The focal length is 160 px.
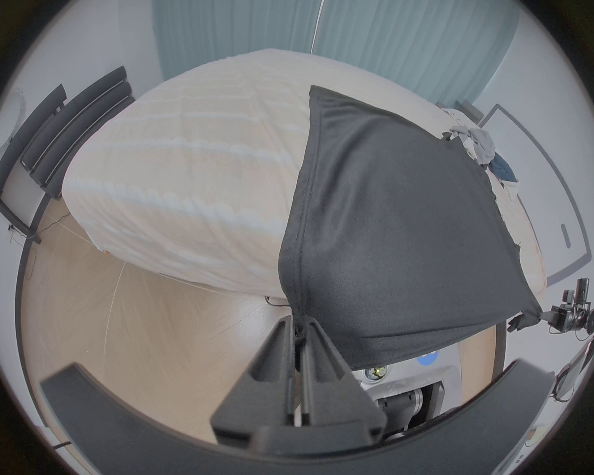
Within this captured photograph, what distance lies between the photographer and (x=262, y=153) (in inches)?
6.21

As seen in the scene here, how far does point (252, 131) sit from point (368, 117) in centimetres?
19.9

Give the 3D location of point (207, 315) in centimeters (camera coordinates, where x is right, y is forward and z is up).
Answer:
(-28.0, 43.5, -24.7)

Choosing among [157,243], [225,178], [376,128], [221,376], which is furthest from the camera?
[221,376]

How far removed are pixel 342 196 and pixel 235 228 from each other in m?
0.104

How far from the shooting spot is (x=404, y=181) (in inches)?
6.82

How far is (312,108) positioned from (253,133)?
0.423 ft

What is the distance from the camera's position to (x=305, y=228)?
124mm

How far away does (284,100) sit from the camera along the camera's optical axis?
229 millimetres

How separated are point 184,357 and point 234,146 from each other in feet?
1.969

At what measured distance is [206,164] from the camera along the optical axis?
142 mm

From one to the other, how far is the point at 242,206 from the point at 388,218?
0.473 feet

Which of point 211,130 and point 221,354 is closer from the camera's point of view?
point 211,130

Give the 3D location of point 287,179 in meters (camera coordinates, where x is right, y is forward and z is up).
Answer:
(-0.009, 0.149, 0.056)

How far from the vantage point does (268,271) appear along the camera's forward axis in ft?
0.607

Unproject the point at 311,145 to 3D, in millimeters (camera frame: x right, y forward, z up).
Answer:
(18, 175, 110)

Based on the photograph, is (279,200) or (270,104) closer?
(279,200)

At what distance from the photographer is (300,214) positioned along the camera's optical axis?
0.137m

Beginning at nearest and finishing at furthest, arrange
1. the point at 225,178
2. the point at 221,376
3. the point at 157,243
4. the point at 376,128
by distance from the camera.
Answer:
the point at 225,178 < the point at 157,243 < the point at 376,128 < the point at 221,376

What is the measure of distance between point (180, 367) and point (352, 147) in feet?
2.316

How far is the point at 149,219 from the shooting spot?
0.137 meters

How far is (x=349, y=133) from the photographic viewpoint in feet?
0.616

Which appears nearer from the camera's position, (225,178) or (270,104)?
(225,178)
